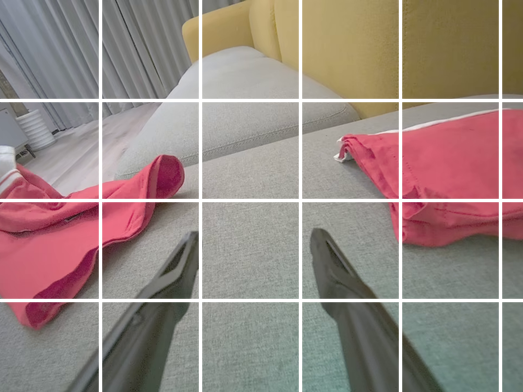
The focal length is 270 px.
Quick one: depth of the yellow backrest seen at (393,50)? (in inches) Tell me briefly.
Around 18.6 inches.

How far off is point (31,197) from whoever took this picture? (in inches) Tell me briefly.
About 13.5 inches from the camera.

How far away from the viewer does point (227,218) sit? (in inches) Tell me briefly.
Maybe 9.2 inches.

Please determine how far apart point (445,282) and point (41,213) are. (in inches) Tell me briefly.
Roughly 15.8 inches.

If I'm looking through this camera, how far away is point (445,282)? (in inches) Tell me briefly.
Approximately 5.8 inches.

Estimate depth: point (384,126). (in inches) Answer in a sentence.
The depth is 14.1 inches.

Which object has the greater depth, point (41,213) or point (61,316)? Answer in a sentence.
That would be point (41,213).

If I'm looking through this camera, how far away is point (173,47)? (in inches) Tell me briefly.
123.3 inches or so.

